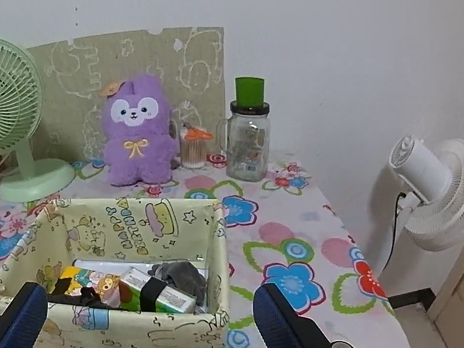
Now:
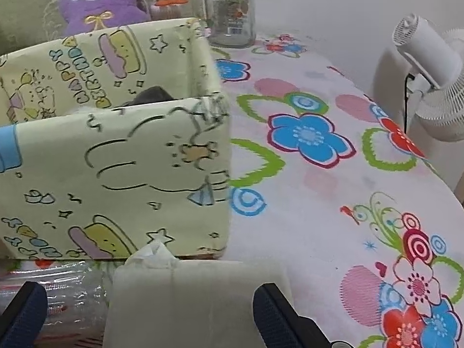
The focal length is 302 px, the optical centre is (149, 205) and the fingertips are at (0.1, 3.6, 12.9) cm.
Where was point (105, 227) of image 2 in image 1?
out of view
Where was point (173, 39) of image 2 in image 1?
[201, 214]
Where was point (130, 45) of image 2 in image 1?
[168, 215]
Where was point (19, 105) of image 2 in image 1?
[75, 237]
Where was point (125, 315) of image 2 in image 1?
out of view
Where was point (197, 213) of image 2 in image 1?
out of view
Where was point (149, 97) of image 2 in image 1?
[181, 272]
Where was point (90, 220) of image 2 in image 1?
out of view
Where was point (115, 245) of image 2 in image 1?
out of view
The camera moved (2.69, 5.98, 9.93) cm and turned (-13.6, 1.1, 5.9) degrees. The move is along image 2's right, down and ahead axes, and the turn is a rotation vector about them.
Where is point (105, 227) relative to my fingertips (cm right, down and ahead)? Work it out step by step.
Same point in image 1: out of view, so can't triangulate
Depth by eye ≈ 15.0 cm
Right of the camera = (x - centre x) · depth / focal length = (105 - 149) · 15.0 / 302 = -2.2 cm
Down from the camera = (y - centre y) · depth / focal length = (227 - 205) · 15.0 / 302 = 1.1 cm
Offset = (right, down, depth) - fingertips = (-2.2, 1.1, 15.0) - (0.1, 3.6, 12.9) = (-2.3, -2.5, 2.1) cm
If I closed now, would that point be between the fingertips? no
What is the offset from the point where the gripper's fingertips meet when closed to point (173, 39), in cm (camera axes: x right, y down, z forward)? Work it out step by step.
Same point in image 1: (201, 214)
Lens distortion: too large to triangulate
Depth by eye ≈ 20.9 cm
Right of the camera ≈ 1.9 cm
Down from the camera ≈ -12.9 cm
Offset = (right, down, depth) - fingertips = (1.9, -12.9, 20.9) - (0.1, 3.6, 12.9) = (1.8, -16.5, 8.0) cm
If I closed now, would that point be between the fingertips? no
